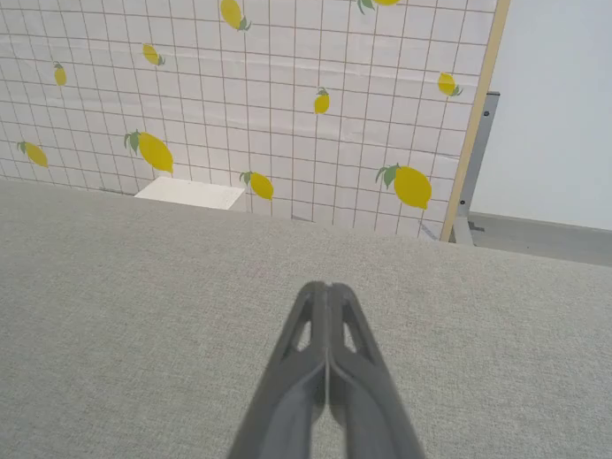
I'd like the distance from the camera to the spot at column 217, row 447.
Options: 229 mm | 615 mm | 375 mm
229 mm
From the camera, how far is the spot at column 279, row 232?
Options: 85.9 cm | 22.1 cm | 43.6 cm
43.6 cm
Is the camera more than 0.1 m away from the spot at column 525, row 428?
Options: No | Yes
Yes
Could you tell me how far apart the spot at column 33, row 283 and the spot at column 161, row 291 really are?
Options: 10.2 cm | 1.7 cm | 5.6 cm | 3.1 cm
10.2 cm
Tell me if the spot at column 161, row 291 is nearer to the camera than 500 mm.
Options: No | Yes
Yes
